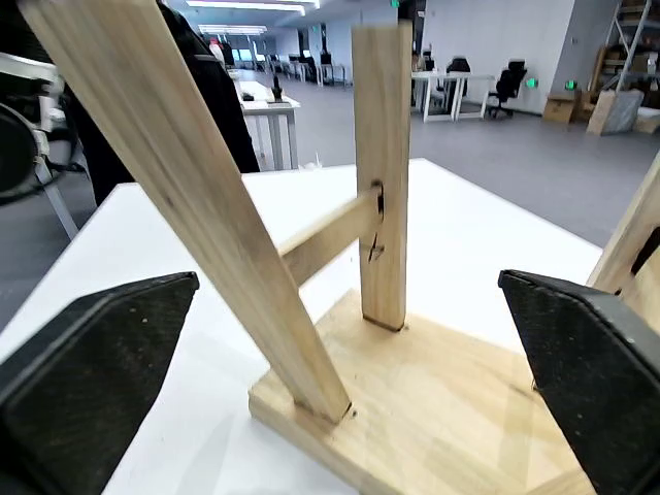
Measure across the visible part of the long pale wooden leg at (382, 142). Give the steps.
Real size ≈ 20.6 cm
Endpoints: (382, 28), (382, 325)
Apparent size = 325 − 28 = 297 px
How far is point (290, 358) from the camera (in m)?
0.165
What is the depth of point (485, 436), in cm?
19.2
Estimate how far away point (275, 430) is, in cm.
21.7
